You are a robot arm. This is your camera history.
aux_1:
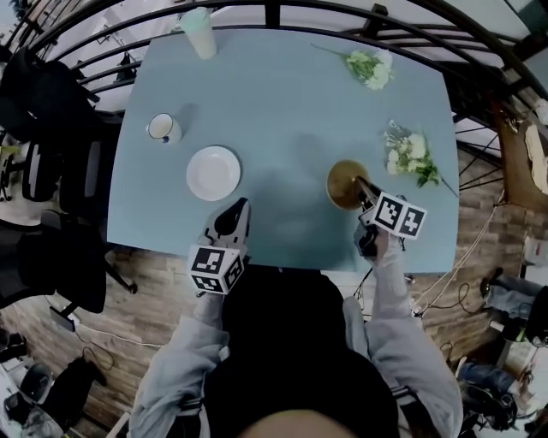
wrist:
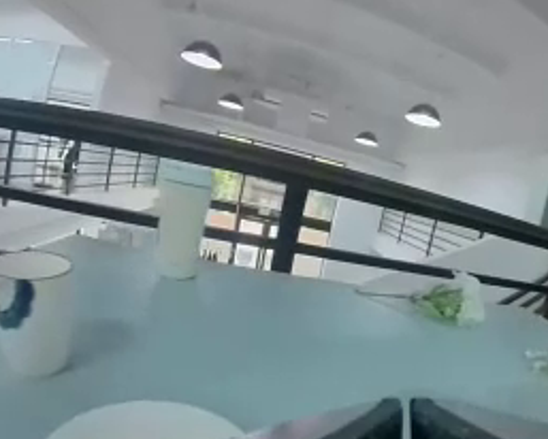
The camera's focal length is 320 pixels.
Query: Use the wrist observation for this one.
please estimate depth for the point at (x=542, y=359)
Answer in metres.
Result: 0.4
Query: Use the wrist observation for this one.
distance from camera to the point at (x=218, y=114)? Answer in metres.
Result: 6.8
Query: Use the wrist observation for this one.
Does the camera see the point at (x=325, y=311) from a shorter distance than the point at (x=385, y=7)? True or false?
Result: true
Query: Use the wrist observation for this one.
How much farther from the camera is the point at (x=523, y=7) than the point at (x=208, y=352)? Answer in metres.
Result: 2.2
